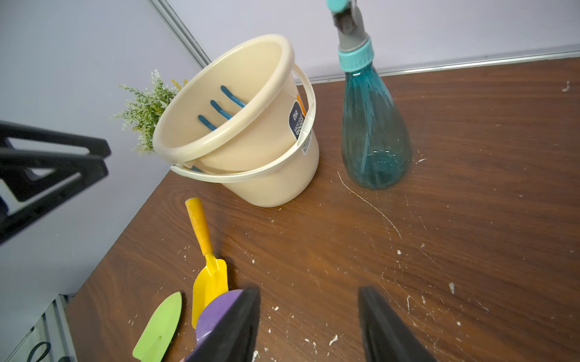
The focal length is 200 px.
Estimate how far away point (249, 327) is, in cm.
8.7
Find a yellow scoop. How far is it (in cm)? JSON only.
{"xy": [210, 285], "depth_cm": 33.2}
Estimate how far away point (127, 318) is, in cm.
37.5
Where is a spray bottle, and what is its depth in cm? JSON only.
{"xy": [375, 134], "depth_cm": 24.2}
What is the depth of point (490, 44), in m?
0.330
